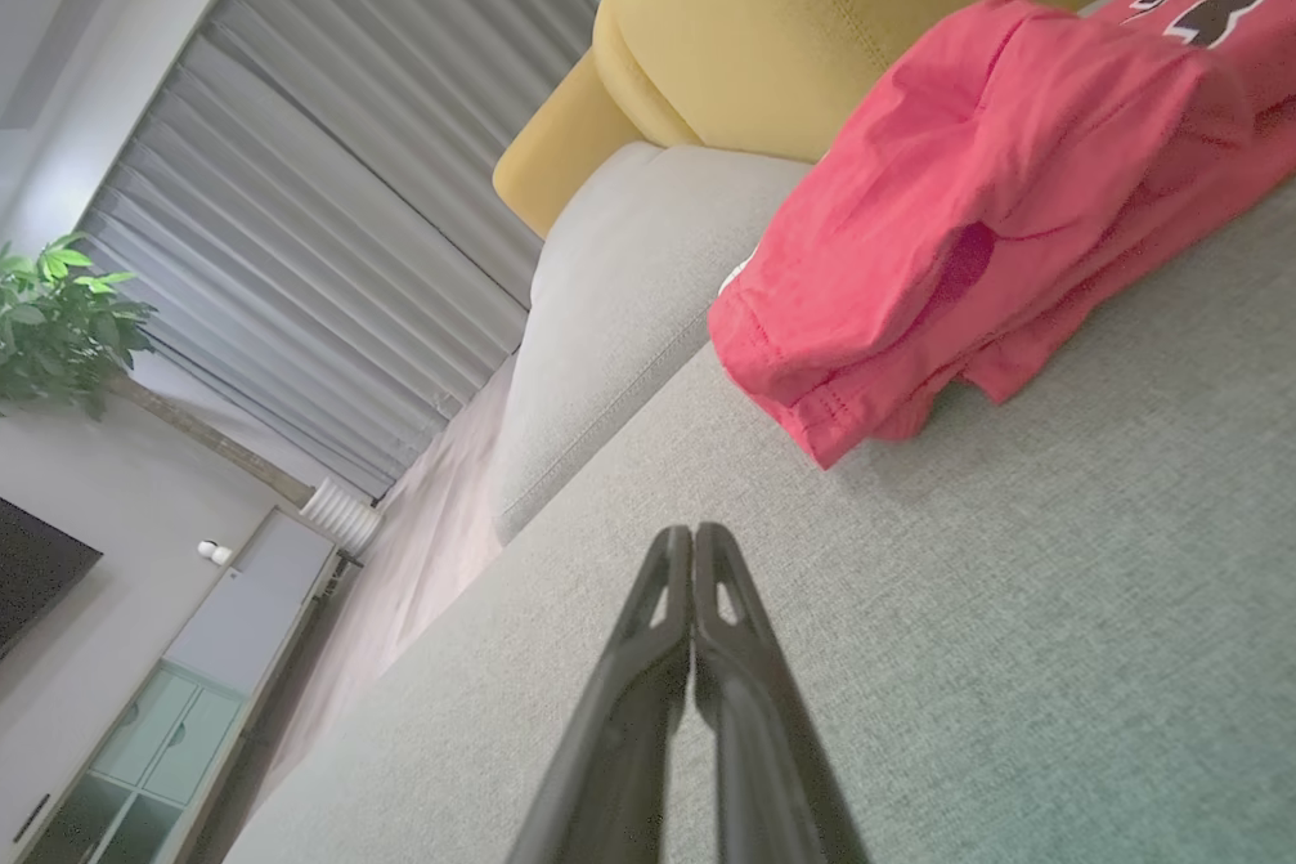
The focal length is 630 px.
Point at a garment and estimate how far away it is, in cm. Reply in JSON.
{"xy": [994, 198], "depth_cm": 15.8}
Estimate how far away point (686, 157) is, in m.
1.185
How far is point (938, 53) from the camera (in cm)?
21.4
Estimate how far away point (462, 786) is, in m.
0.298
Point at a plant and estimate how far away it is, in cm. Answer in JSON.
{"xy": [49, 321], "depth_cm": 262.3}
